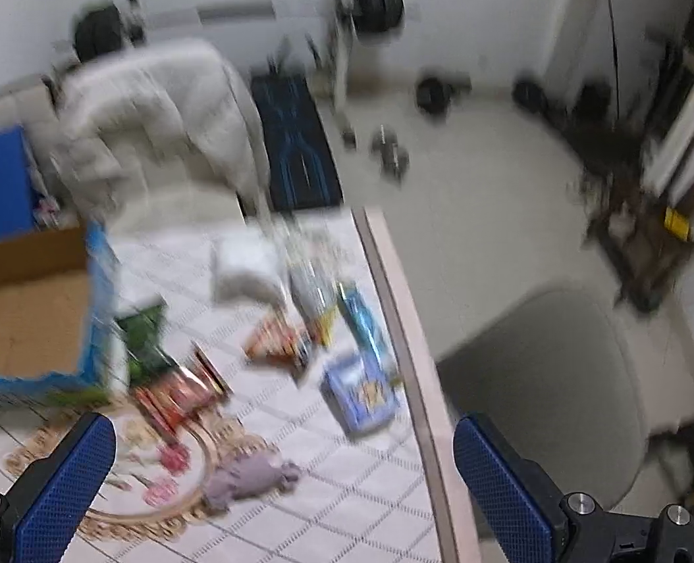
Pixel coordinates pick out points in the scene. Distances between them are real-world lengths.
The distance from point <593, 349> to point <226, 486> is 54.9 centimeters.
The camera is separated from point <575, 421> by 52.6 centimeters.
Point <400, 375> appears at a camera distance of 58.4 centimeters.
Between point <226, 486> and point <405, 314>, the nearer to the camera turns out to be point <226, 486>.
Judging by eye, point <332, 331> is 60.9 centimeters from the camera.
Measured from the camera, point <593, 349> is 52.6 centimeters away.
